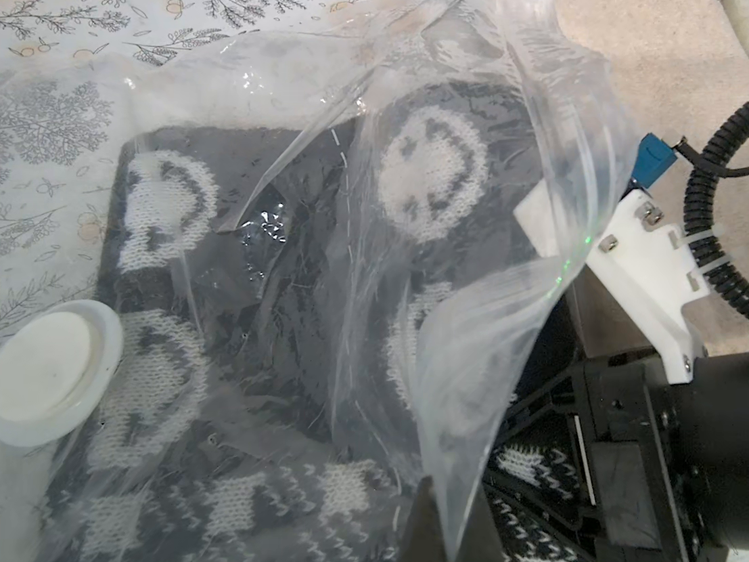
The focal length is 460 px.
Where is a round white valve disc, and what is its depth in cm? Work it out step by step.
Pixel: (48, 372)
Edge pixels: (14, 333), (92, 411)
Apparent span = sqrt((92 - 14)**2 + (411 - 333)**2) = 110 px
Real span ~ 4.7 cm
Distance = focal length * real span / apparent span = 460 * 4.7 / 110 = 19.7 cm
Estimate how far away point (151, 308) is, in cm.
22.7
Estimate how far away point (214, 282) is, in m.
0.24
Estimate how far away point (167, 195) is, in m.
0.25
